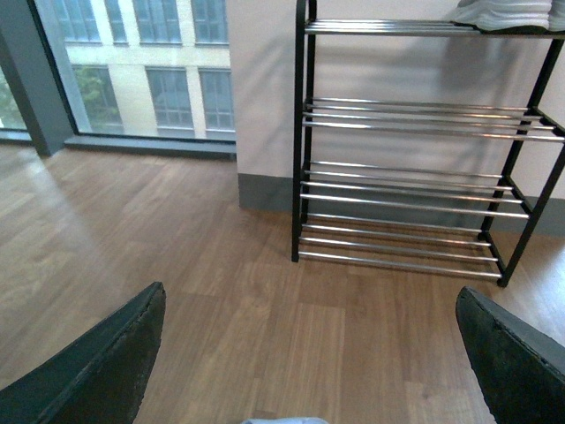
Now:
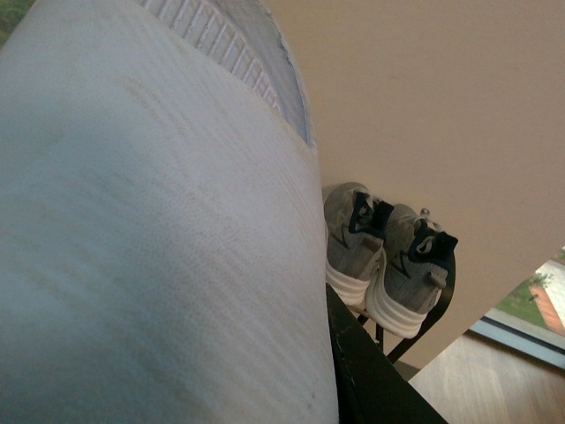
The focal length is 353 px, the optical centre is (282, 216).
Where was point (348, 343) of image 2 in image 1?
on the gripper
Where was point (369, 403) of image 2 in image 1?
on the gripper
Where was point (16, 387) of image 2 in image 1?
out of view
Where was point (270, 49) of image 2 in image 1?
out of view
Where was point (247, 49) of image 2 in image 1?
out of view
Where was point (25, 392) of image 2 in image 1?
out of view
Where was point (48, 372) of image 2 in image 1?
out of view
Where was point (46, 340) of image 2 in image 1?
out of view
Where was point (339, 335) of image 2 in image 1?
on the gripper
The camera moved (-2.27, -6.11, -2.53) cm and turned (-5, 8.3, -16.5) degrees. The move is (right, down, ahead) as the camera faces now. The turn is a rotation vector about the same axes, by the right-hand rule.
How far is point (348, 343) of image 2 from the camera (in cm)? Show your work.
Match in image 1: it moves with the camera, so can't triangulate
Depth ≈ 7.1 cm
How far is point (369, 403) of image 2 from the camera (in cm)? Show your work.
Match in image 1: it moves with the camera, so can't triangulate
Depth ≈ 6.0 cm
